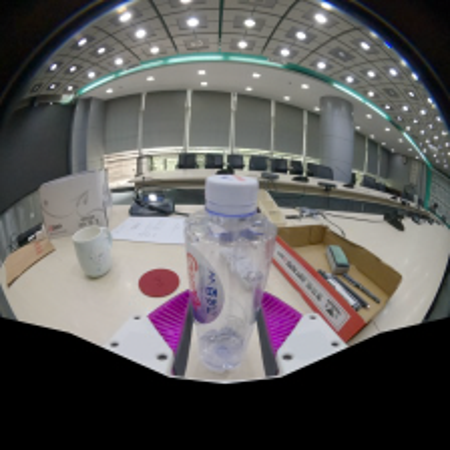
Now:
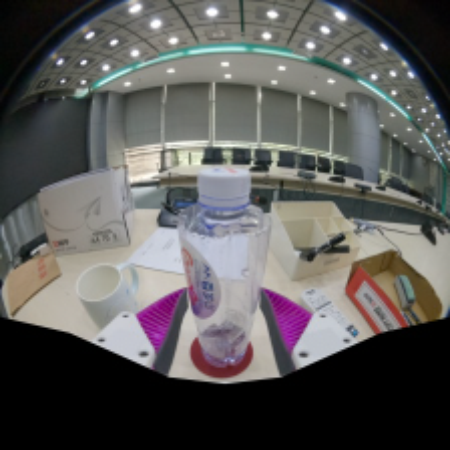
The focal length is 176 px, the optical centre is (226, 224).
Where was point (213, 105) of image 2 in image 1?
[189, 112]
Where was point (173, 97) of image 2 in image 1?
[151, 104]
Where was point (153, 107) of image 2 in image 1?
[132, 114]
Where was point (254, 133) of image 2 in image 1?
[227, 139]
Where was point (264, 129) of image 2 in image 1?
[237, 135]
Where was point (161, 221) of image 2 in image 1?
[132, 212]
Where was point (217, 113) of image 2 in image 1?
[193, 120]
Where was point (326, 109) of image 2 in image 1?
[300, 113]
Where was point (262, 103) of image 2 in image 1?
[236, 109]
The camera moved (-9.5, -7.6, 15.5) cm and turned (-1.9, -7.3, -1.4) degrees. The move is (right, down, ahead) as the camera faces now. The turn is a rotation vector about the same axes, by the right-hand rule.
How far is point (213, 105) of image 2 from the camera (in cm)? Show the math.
Match in image 1: (189, 112)
Lens distortion: too large to triangulate
Depth ≈ 417.2 cm
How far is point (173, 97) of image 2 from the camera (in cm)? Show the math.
Match in image 1: (151, 104)
Lens distortion: too large to triangulate
Depth ≈ 391.2 cm
